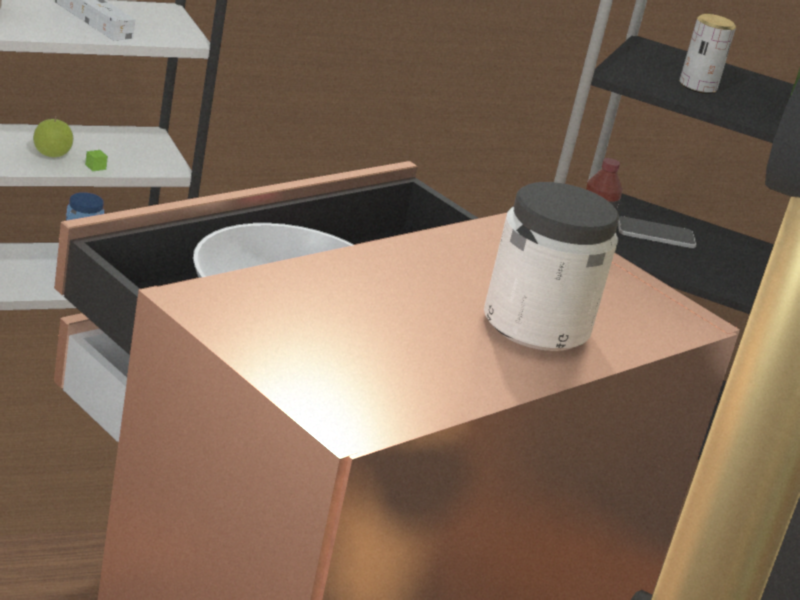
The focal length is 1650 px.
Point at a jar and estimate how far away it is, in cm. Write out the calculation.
Position in the image: (552, 266)
Endpoints: (530, 346), (573, 186)
Size in the image = sqrt((573 - 530)^2 + (346 - 186)^2) = 166 px
True size: about 12.5 cm
Depth = focal length * true size / size in the image = 1650 * 12.5 / 166 = 124.2 cm
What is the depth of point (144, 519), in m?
1.247
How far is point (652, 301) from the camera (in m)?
1.340
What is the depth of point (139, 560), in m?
1.264
